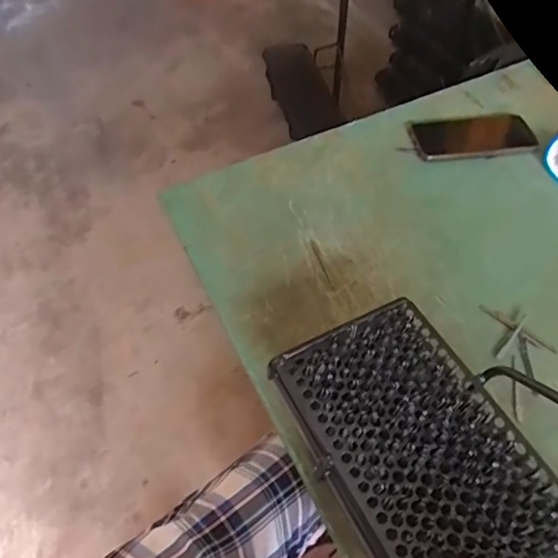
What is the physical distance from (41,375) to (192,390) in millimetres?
376

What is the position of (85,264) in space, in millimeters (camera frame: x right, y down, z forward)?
(-549, -40, 1408)

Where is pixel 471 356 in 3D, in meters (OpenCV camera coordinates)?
(0.194, 0.078, 0.500)

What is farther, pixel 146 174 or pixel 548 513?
pixel 146 174

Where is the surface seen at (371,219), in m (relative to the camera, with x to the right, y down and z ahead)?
(0.114, -0.074, 0.617)

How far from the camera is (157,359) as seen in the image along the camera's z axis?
46.39 inches

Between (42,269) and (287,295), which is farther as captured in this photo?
(42,269)

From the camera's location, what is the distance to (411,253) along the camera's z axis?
0.592 meters

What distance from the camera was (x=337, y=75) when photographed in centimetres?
147.0

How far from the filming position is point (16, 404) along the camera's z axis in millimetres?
1154

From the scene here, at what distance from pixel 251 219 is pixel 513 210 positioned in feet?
1.084

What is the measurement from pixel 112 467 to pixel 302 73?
1.365 meters

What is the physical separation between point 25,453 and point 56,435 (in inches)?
2.83

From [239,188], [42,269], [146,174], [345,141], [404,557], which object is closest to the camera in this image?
[404,557]

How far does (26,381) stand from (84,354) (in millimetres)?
141

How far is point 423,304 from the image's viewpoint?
1.789 ft

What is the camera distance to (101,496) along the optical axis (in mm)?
1037

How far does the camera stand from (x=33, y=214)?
1.524 m

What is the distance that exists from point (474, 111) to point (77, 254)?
1.115 meters

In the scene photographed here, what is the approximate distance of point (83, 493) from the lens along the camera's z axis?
1044mm

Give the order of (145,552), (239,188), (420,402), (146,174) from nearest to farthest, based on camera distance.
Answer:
(420,402), (145,552), (239,188), (146,174)

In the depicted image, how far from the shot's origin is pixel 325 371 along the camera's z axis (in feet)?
1.362

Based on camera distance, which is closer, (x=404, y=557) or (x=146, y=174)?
(x=404, y=557)
